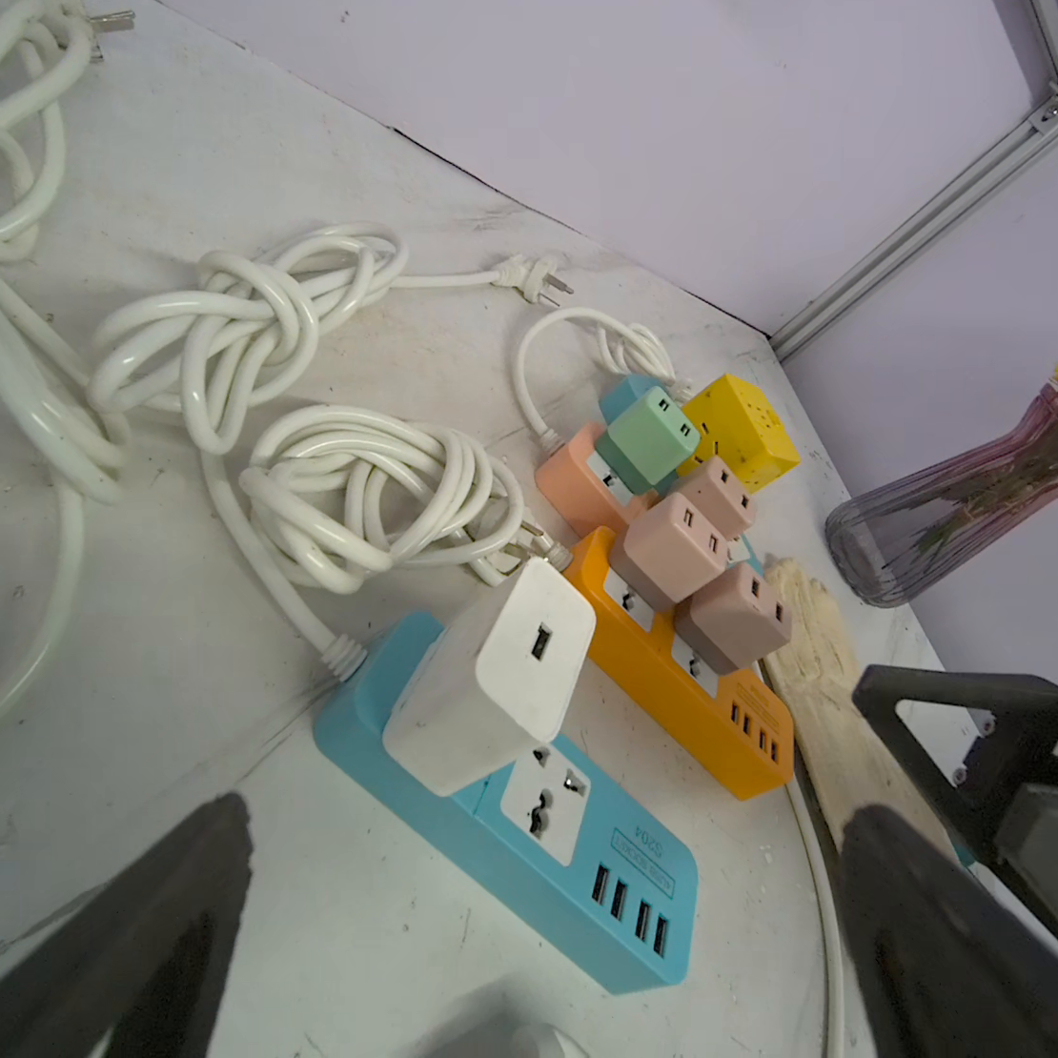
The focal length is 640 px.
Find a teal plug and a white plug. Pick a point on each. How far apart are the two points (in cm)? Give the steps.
Teal plug: at (648, 440), depth: about 36.4 cm
White plug: at (483, 702), depth: about 17.7 cm
Offset across the image: about 10.7 cm
Depth offset = 36.4 - 17.7 = 18.7 cm
Total distance = sqrt(offset across the image^2 + depth offset^2) = sqrt(10.7^2 + 18.7^2) = 21.5 cm
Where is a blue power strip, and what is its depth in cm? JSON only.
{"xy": [610, 905], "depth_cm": 23.0}
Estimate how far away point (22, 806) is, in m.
0.169
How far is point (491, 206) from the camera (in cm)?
52.5
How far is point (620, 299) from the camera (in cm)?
60.3
